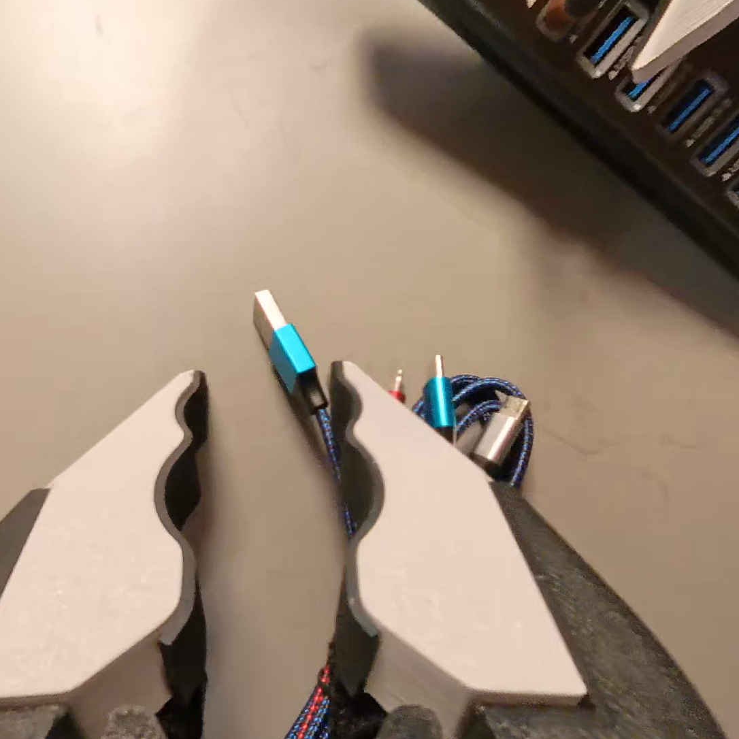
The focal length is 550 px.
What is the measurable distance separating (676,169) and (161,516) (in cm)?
16.2

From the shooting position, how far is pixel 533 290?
0.184m

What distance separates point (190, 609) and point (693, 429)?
17.2 centimetres

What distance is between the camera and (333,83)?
181 mm

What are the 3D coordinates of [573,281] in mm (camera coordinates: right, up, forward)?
(60, 25, 189)

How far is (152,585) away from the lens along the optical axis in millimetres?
69

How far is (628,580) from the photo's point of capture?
0.566 feet

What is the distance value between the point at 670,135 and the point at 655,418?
0.257ft

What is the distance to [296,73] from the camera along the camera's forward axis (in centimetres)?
17.8

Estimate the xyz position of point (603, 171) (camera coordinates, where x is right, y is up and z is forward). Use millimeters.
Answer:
(71, 60, 200)

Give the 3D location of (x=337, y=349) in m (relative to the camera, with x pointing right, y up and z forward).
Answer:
(-0.011, 0.004, 0.163)

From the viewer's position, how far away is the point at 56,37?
15.9 cm

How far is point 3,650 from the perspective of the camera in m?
0.057

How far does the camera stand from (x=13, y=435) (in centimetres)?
13.2

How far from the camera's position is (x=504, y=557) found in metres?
0.082
